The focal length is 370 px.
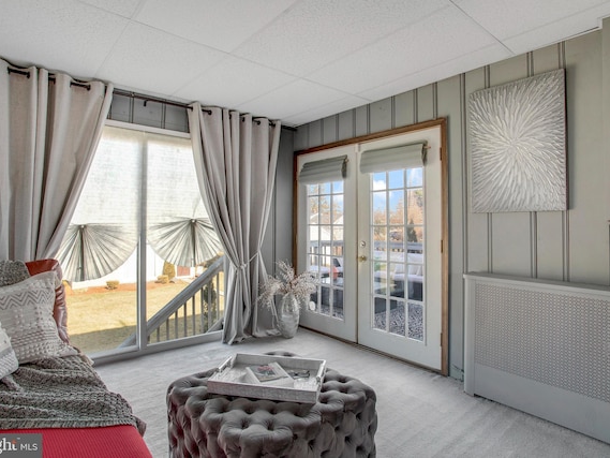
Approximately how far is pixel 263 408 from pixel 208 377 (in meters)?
0.44

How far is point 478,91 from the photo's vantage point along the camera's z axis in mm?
2727

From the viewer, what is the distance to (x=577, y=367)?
2120 millimetres

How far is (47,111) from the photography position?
2884 mm

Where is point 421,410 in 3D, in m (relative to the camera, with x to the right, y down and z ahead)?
(0.76, 1.18, 2.37)

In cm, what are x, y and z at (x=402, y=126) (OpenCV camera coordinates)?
(88, -93, 327)

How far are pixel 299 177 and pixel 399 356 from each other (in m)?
2.23

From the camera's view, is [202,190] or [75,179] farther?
[202,190]

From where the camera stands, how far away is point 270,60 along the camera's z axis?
2622 millimetres

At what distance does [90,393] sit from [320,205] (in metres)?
3.00

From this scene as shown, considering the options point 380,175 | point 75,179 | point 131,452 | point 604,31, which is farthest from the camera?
point 380,175

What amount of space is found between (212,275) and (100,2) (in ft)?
8.66

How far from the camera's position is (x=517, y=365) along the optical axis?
7.76ft

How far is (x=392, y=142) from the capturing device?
3.37m

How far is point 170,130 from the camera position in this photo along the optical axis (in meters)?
3.57

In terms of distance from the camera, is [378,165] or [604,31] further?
[378,165]

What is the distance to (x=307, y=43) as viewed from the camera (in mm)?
2371

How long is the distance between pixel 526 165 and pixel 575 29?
832 millimetres

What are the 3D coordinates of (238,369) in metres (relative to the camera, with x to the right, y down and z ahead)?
(-0.33, 0.70, 1.82)

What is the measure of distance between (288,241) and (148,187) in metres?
1.69

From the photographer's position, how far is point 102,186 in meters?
3.22

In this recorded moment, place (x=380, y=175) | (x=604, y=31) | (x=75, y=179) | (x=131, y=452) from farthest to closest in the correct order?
1. (x=380, y=175)
2. (x=75, y=179)
3. (x=604, y=31)
4. (x=131, y=452)
